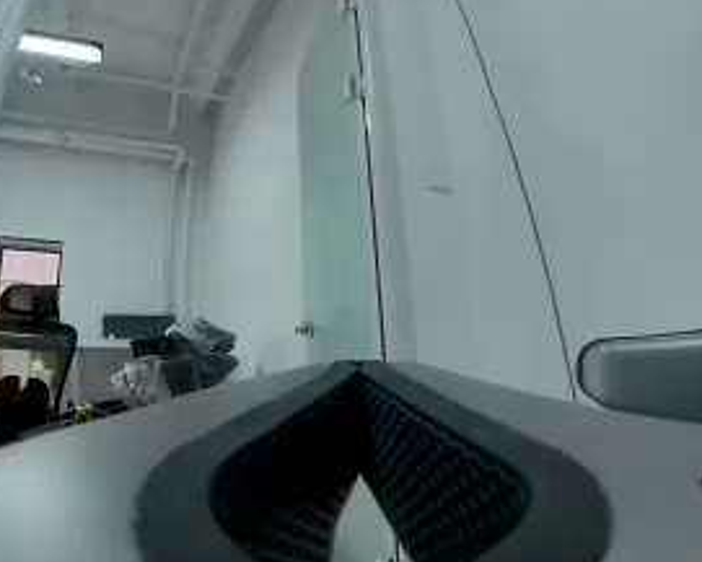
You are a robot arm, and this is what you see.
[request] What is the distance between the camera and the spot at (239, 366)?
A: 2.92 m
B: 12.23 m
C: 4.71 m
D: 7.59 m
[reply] A: 2.92 m
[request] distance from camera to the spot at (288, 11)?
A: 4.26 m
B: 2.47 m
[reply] B: 2.47 m
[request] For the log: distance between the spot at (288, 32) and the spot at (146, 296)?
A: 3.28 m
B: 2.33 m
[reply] A: 3.28 m
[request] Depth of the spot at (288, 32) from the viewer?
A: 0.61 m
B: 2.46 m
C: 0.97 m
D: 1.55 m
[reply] B: 2.46 m
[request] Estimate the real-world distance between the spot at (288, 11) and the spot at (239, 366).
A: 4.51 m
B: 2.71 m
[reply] B: 2.71 m
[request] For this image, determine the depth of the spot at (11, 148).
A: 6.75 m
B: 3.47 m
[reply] B: 3.47 m
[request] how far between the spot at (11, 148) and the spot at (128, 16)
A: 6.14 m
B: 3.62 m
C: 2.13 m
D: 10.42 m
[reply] C: 2.13 m
